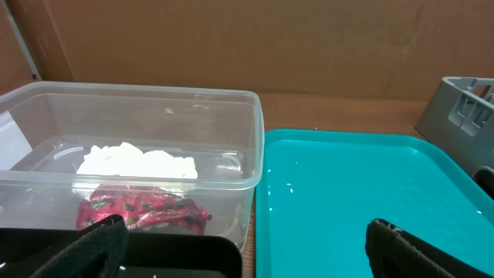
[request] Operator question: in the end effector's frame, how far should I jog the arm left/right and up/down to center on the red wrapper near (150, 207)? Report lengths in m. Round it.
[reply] To line the gripper up with the red wrapper near (150, 207) in its own frame, it should move 0.09 metres to the left and 0.09 metres down.
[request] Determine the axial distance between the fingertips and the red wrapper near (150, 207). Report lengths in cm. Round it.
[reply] The fingertips would draw even with the red wrapper near (150, 207) after a forward move of 12 centimetres.
